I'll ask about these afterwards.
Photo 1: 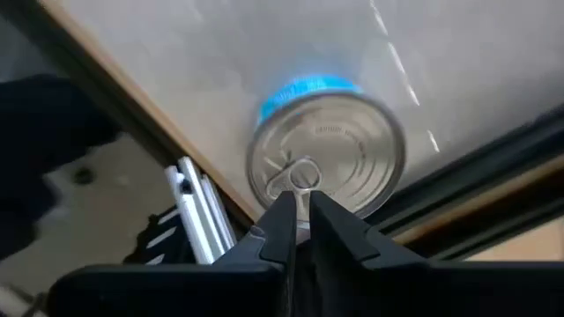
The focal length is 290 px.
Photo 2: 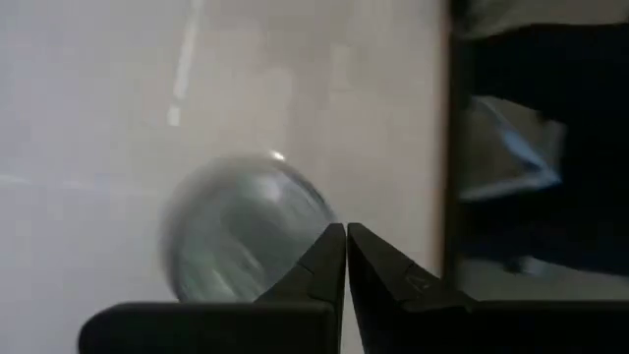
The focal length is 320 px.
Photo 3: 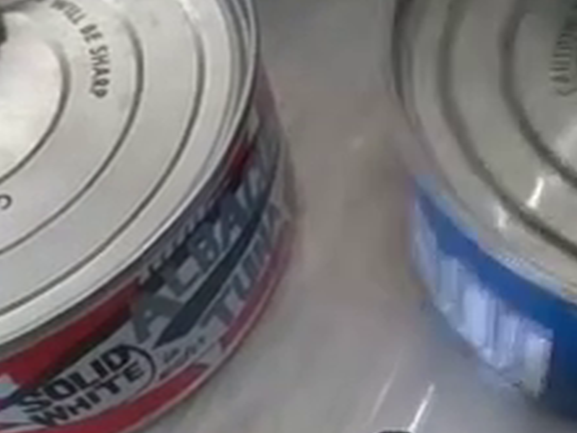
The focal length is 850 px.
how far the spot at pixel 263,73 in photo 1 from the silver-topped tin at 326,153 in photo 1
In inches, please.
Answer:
2.2
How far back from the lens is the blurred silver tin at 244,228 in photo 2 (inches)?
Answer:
7.7
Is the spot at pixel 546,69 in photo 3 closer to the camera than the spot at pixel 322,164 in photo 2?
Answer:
yes
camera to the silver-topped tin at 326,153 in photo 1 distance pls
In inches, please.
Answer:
5.8
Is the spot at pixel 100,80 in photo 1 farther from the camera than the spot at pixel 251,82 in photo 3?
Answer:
yes
